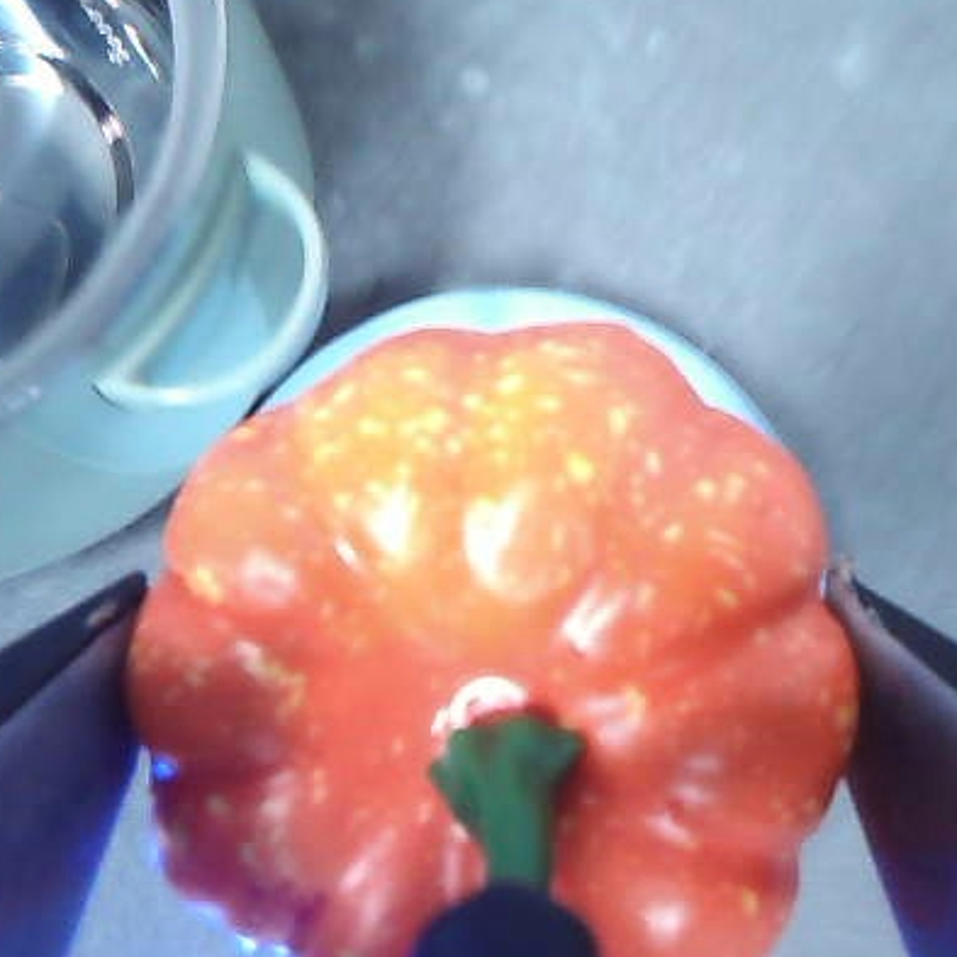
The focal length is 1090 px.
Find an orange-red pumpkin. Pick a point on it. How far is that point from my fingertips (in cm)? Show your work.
Where the fingertips would meet: pixel (488, 603), depth ≈ 13.4 cm
Orange-red pumpkin: pixel (497, 588), depth ≈ 10.2 cm
Ahead = object depth - fingertip depth = 10.2 - 13.4 = -3.2 cm
Right of the fingertips ≈ 0.1 cm
Down from the fingertips ≈ -0.7 cm
Straight-line distance = √(ahead² + right² + down²) = √((-3.2)² + 0.1² + (-0.7)²) = 3.3 cm
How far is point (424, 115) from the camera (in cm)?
42.2
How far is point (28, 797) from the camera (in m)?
0.10
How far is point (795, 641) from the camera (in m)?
0.11
